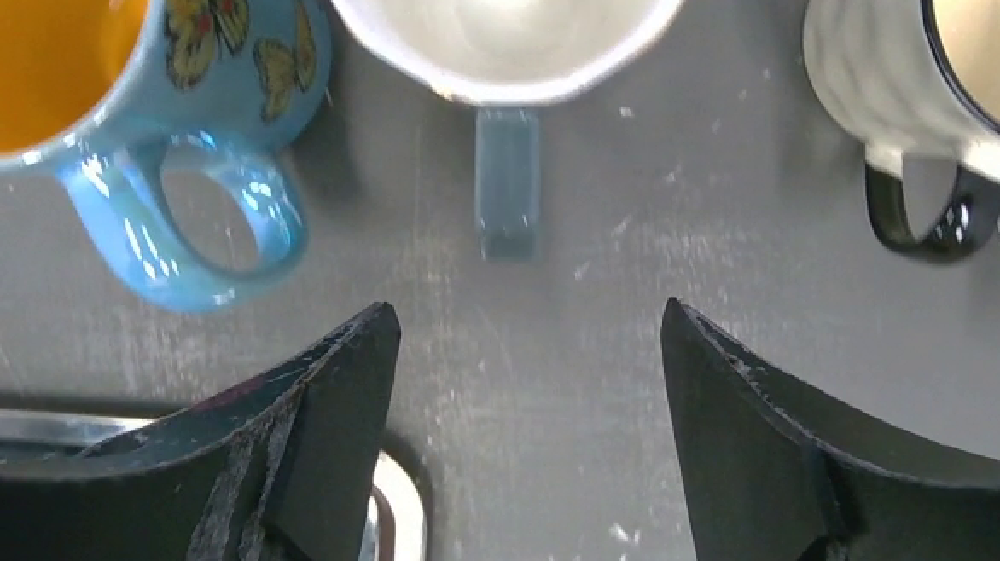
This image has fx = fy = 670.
Query: To drag the mug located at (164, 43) away from the centre of the photo, which way should it be pulled, left or right?
Result: left
Query: If you stood in front of the camera looking at it, would the mug be on your left?
Result: no
